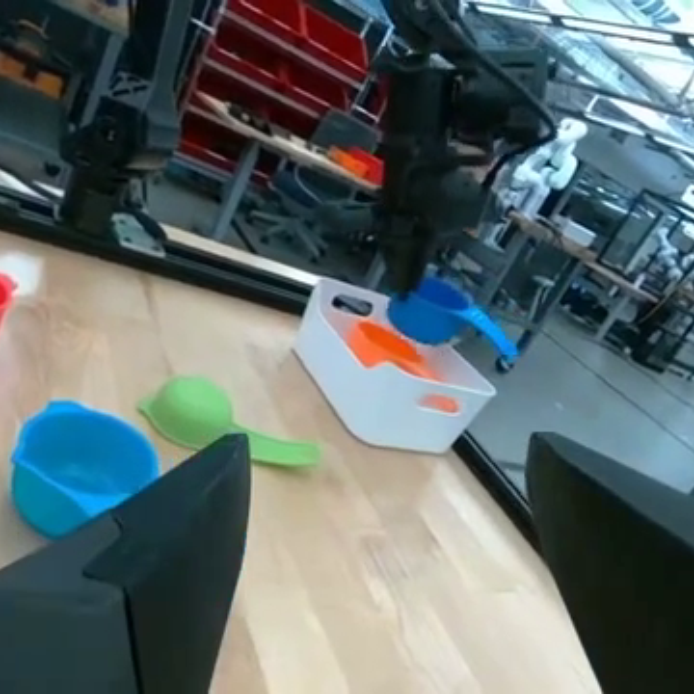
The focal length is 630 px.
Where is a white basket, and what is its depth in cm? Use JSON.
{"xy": [376, 396], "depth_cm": 53.9}
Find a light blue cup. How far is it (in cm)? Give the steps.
Location: (85, 455)
Edges: (14, 499), (127, 425)
Size in the image = sqrt((127 - 14)^2 + (499 - 425)^2) = 135 px
Physical size: about 6.9 cm
Depth = focal length * physical size / size in the image = 630 * 6.9 / 135 = 32.2 cm
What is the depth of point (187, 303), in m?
0.640
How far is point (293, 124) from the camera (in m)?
3.749
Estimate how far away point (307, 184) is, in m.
3.760
